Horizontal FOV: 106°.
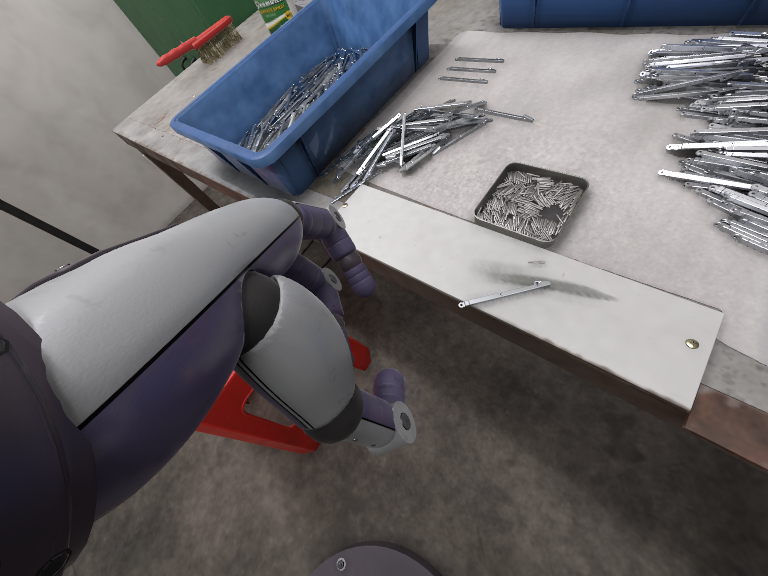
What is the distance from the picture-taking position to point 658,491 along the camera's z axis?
70.0cm

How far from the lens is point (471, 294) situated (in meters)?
0.323

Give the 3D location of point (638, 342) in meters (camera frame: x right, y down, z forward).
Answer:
(0.229, 0.049, 0.259)

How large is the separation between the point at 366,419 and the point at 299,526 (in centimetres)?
104.3

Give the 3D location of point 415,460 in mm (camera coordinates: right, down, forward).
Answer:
(95, 520, 868)

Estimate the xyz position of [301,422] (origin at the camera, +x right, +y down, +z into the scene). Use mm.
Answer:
(-27, 44, 95)

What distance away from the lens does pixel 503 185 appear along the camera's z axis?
1.250ft

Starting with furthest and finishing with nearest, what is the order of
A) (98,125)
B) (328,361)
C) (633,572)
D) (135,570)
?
(98,125), (135,570), (633,572), (328,361)

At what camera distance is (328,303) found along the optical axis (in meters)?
0.163

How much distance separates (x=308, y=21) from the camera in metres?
0.635

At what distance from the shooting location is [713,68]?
355 mm

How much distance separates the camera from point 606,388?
0.946 ft

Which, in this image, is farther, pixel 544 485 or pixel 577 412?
pixel 577 412

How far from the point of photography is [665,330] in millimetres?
258

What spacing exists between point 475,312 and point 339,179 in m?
0.312

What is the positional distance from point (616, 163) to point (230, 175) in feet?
2.115

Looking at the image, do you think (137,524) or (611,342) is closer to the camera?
(611,342)

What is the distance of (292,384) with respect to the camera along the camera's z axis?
8.4 cm

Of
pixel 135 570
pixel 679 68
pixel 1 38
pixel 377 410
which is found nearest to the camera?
pixel 377 410

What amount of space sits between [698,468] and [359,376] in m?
0.924

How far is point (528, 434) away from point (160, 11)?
6.485 ft

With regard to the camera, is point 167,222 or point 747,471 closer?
point 747,471

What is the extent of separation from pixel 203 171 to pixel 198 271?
701 millimetres
